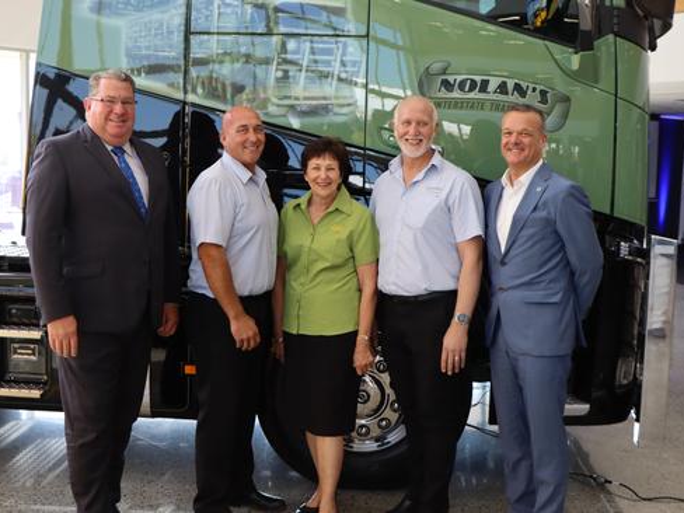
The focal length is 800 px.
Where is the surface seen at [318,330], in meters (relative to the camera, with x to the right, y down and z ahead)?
(-0.08, 0.24, 2.59)

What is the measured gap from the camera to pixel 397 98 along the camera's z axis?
277cm

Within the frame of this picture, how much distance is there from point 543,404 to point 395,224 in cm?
72

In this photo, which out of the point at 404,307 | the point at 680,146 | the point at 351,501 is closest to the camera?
the point at 404,307

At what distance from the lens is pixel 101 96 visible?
239 cm

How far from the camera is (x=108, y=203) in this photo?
7.79ft

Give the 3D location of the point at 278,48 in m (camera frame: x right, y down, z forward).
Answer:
(-0.22, -0.73, 2.78)

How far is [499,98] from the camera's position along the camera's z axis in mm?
2777

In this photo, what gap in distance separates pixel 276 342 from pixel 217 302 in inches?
11.3

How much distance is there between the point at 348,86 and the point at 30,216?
115 centimetres

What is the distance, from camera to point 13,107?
9.36m

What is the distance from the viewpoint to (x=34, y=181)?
231 centimetres

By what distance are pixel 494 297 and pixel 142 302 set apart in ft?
3.64

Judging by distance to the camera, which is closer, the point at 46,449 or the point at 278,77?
the point at 278,77

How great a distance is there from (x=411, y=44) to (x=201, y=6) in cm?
75

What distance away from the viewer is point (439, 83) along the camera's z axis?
9.05ft

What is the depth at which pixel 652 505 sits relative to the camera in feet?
10.6

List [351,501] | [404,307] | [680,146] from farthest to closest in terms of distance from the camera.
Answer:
[680,146], [351,501], [404,307]

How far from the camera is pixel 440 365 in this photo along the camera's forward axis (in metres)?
2.57

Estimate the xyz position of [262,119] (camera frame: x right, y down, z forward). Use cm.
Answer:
(-28, -48, 280)

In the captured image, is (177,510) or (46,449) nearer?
(177,510)

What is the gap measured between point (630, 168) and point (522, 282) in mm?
750

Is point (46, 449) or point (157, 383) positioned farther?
point (46, 449)
